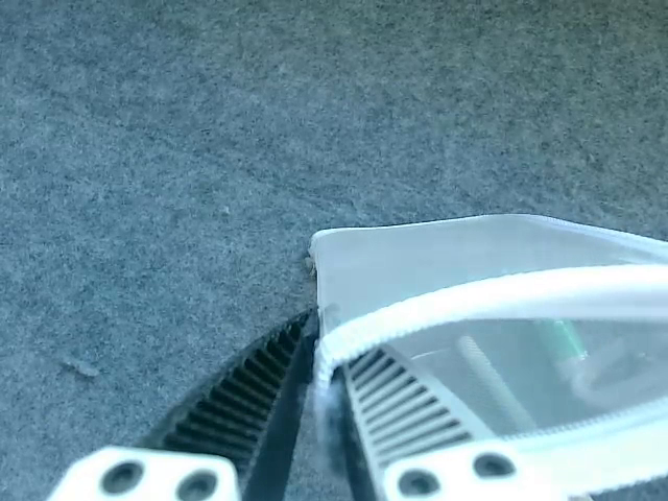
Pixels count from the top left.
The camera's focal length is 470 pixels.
Q1. I want to know how far the surface at x=75, y=306 is from the camera.
(A) 7.3 in
(B) 12.1 in
(C) 20.2 in
A1. (B)

Q2. What's the distance from my viewpoint to the surface at x=16, y=416?
(A) 11.5 in
(B) 18.1 in
A2. (A)

Q3. depth of the surface at x=139, y=302
(A) 7.4 in
(B) 4.6 in
(C) 19.5 in
(D) 12.0 in
A3. (D)

Q4. Checking: how far is the surface at x=139, y=302 from the surface at x=141, y=122?
(A) 5.1 in
(B) 2.9 in
(C) 1.6 in
A4. (A)

Q5. How far does the surface at x=437, y=363 lie from the point of view of this shot?
(A) 10.5 in
(B) 5.9 in
A5. (A)

